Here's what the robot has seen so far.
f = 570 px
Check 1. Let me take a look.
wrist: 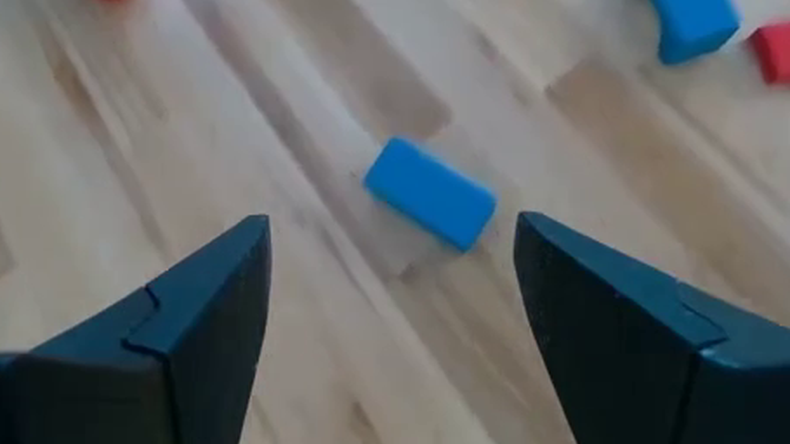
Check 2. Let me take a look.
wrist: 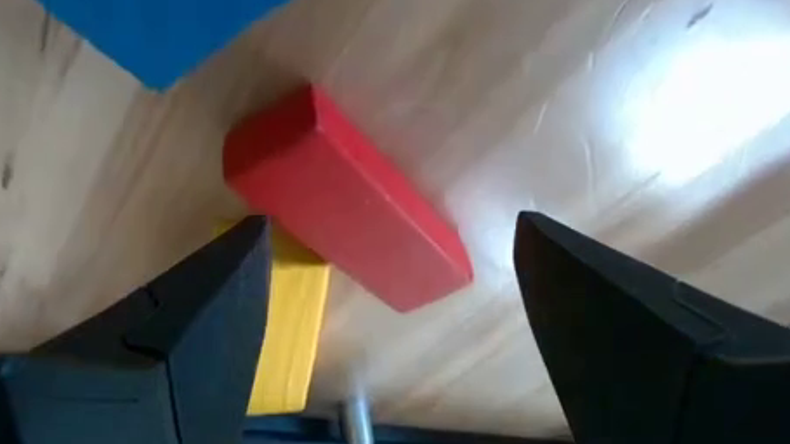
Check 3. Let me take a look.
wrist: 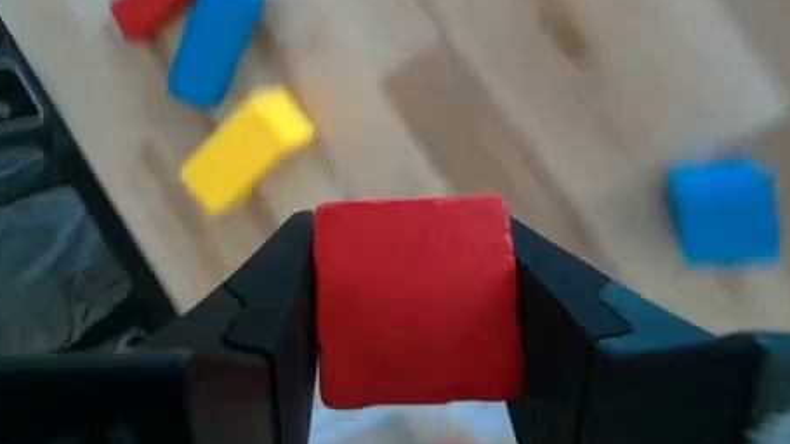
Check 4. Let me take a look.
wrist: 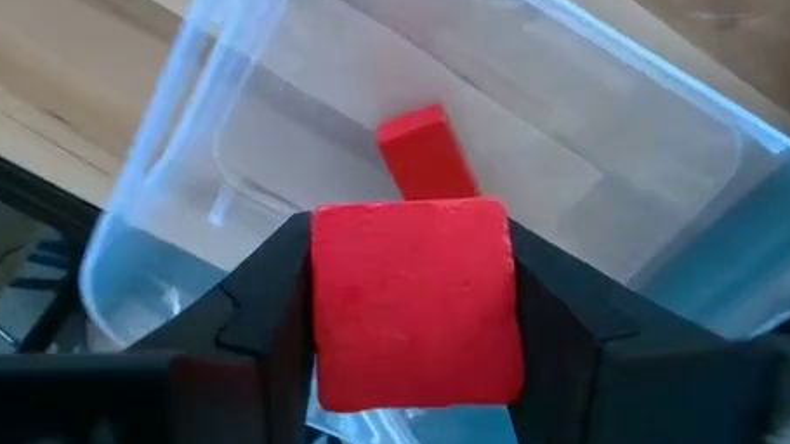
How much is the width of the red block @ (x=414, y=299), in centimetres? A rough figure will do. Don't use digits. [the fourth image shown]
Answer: Three centimetres
